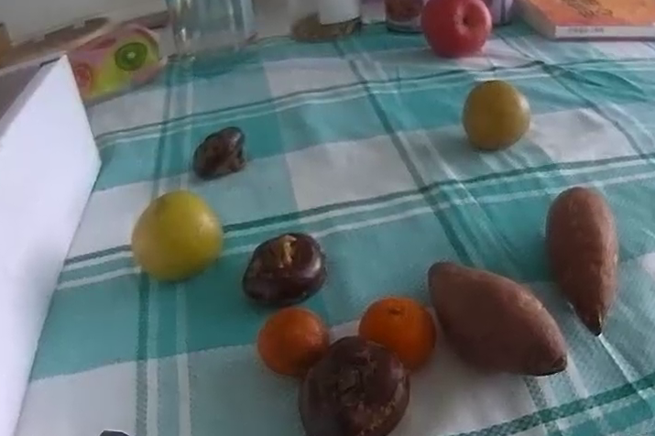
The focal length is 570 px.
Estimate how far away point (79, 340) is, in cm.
28.4
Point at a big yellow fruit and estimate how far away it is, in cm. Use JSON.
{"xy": [176, 234], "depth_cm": 29.2}
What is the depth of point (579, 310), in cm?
26.2
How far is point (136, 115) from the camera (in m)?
0.485
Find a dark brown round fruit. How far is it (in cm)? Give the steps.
Position in the image: (354, 391)
Endpoints: (316, 363), (390, 431)
Apparent size = sqrt((390 - 316)**2 + (431 - 363)**2) = 100 px
Physical size ~ 4.3 cm
Distance = focal length * physical size / apparent size = 570 * 4.3 / 100 = 24.5 cm
